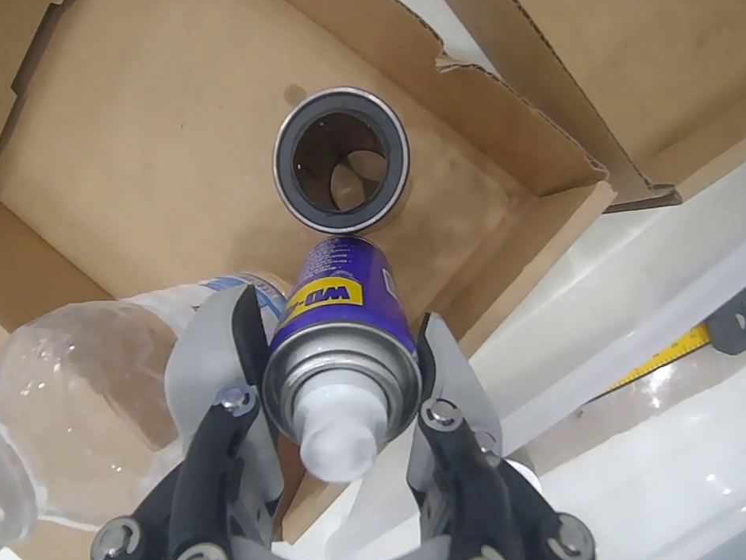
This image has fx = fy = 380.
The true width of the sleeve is 5.1 centimetres.
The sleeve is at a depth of 13.3 centimetres.
